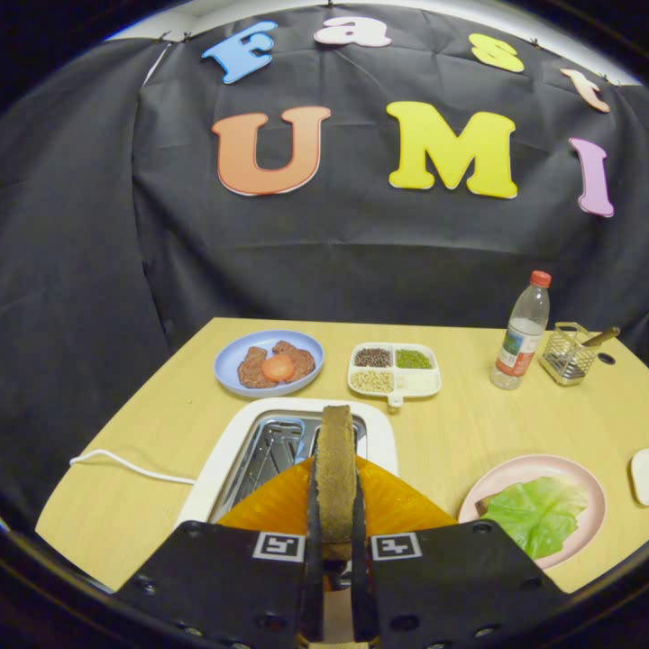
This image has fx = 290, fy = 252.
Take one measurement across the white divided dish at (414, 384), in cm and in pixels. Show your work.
Physical span ≈ 16.3 cm
Edges: (348, 374), (440, 374)
Span in pixels = 440 − 348 = 92 px
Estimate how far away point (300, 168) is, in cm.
61.6
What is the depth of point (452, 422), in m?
0.39
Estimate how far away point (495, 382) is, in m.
0.47
